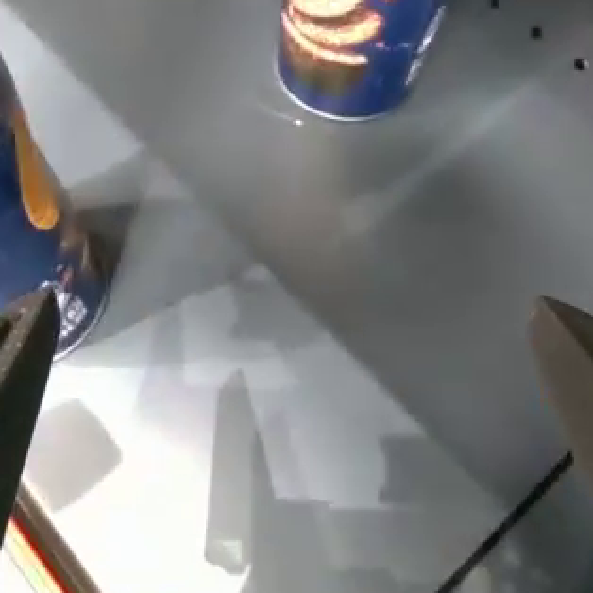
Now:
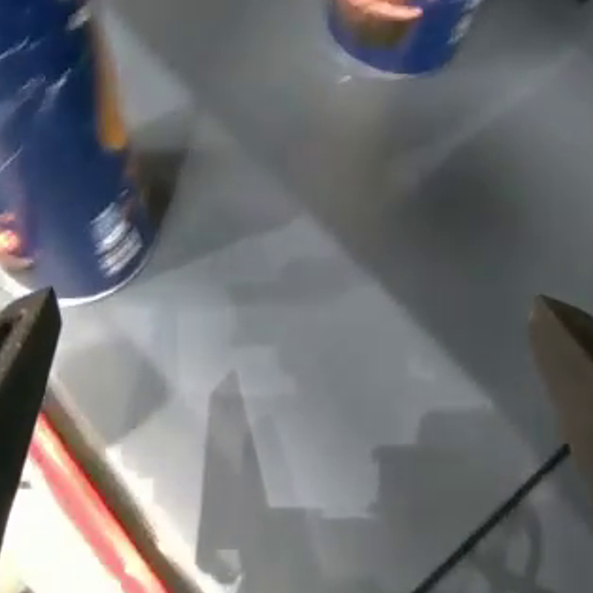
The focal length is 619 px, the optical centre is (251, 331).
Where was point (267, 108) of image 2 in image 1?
[221, 154]
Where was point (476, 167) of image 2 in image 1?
[433, 209]
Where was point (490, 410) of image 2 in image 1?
[448, 465]
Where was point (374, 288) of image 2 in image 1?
[330, 340]
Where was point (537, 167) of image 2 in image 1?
[495, 207]
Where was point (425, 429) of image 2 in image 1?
[383, 487]
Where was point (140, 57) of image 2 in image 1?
[93, 104]
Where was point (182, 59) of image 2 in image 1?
[135, 105]
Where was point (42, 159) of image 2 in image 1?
out of view
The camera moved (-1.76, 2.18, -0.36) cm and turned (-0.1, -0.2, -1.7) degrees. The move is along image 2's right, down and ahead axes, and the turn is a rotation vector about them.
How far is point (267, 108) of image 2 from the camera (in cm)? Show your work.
Match in image 1: (221, 154)
Lens distortion: small
Without the rotation = (221, 154) rotated by (0.1, 0.2, 1.7) degrees = (228, 152)
Disparity in y = 152 - 108 = 44 px
Pixels from centre = 152 - 331 = -179 px
Depth = (focal length · move down - pixels from centre · move ahead) / disparity = (619 · 2.18 - (-179) · (-0.36)) / 44 = (1349.42 - 64.44) / 44 = 1284.98 / 44 = 29.2 cm
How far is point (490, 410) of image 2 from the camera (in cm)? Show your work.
Match in image 1: (448, 465)
Lens distortion: small
Without the rotation = (448, 465) rotated by (0.1, 0.2, 1.7) degrees = (446, 470)
Disparity in y = 470 - 410 = 60 px
Pixels from centre = 470 - 331 = 139 px
Depth = (focal length · move down - pixels from centre · move ahead) / disparity = (619 · 2.18 - 139 · (-0.36)) / 60 = (1349.42 - (-50.04)) / 60 = 1399.46 / 60 = 23.3 cm
